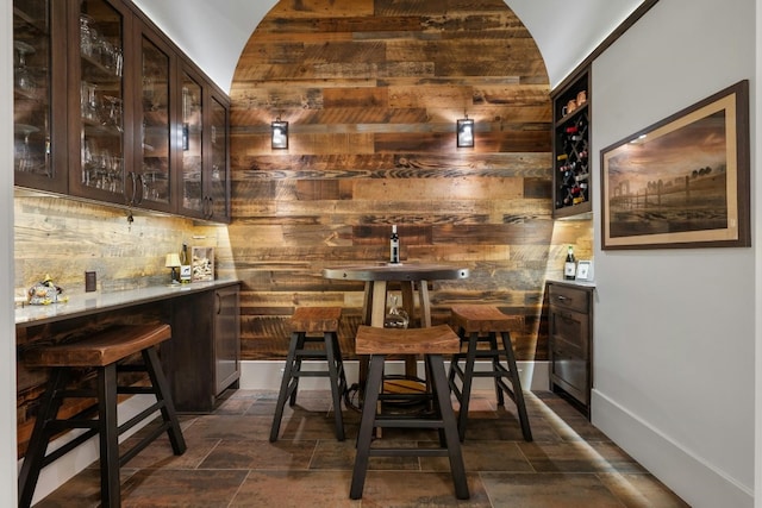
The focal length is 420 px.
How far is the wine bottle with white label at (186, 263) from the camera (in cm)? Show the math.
Edges: (185, 243), (185, 283)
Real span ≈ 29.5 cm
Span in the image = 283 - 243 = 40 px
Depth = focal length · real span / span in the image = 420 · 29.5 / 40 = 309.8 cm
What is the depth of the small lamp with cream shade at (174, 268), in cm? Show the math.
Edges: (173, 252), (173, 283)
Real span ≈ 22.2 cm
Span in the image = 283 - 252 = 31 px
Depth = focal length · real span / span in the image = 420 · 22.2 / 31 = 300.8 cm
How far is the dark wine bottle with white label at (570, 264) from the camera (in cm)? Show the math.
Edges: (571, 245), (569, 280)
Real span ≈ 27.7 cm
Span in the image = √((571 - 569)² + (280 - 245)²) = 35 px
Depth = focal length · real span / span in the image = 420 · 27.7 / 35 = 332.4 cm
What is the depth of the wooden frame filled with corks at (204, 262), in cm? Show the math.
Edges: (202, 246), (202, 281)
Real span ≈ 27.1 cm
Span in the image = 281 - 246 = 35 px
Depth = focal length · real span / span in the image = 420 · 27.1 / 35 = 325.2 cm
